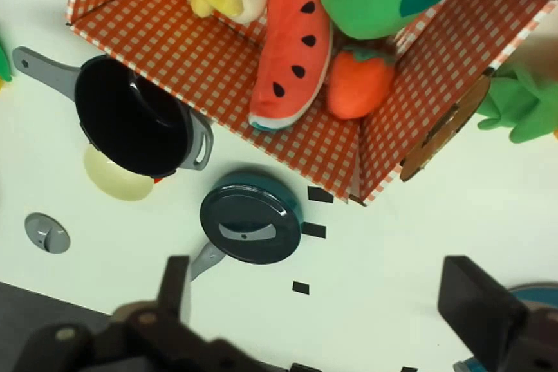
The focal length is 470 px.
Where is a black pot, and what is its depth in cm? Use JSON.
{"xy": [132, 116], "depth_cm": 47.2}
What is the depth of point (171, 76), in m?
0.37
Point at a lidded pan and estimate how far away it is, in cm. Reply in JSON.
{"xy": [251, 218], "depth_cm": 50.2}
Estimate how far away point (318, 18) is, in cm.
33.5
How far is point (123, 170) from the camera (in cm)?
52.4
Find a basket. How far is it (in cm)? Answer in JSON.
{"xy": [219, 75], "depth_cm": 38.5}
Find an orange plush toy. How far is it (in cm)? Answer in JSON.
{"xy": [360, 83], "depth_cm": 35.9}
